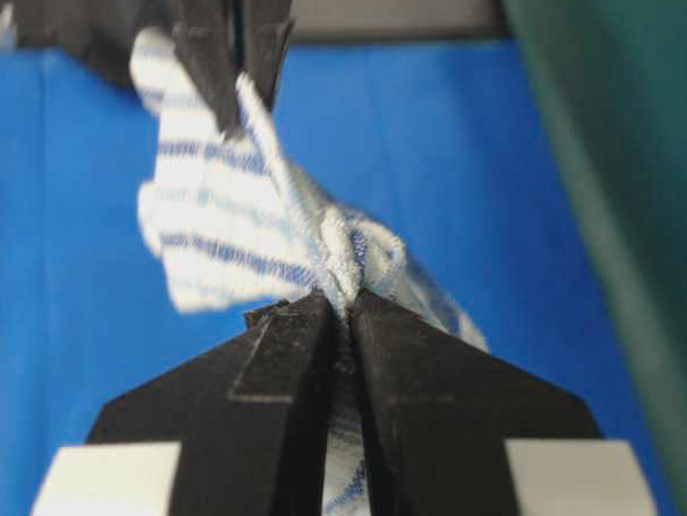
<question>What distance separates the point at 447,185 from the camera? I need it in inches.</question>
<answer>Approx. 25.0 in.</answer>
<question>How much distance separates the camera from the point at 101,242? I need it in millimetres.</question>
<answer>Approx. 568 mm.</answer>
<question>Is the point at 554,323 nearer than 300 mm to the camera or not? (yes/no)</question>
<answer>No.</answer>
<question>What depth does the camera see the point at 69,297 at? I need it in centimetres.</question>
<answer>Approx. 54.4 cm.</answer>
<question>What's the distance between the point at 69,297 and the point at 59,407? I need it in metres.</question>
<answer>Approx. 0.083 m.</answer>
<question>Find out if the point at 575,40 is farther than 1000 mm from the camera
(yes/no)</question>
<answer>No.</answer>
